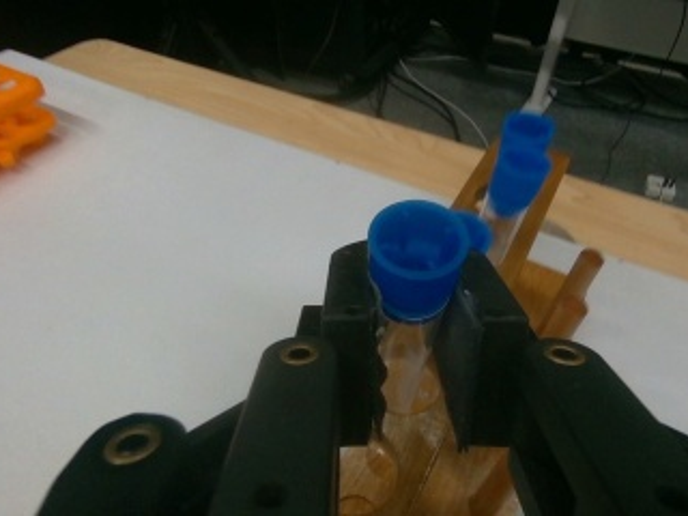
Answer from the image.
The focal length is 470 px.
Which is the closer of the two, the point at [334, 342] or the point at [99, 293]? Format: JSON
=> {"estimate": "point at [334, 342]"}
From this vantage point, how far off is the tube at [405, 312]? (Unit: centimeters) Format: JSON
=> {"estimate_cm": 8.3}
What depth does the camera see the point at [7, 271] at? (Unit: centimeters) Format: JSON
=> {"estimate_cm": 28.2}
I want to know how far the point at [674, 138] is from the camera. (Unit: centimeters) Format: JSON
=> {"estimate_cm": 144.9}
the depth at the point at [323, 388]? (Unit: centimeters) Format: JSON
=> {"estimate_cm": 6.2}
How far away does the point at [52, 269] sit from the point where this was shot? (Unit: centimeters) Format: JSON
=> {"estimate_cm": 28.3}
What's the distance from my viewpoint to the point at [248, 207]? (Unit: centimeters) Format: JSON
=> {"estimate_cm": 31.7}
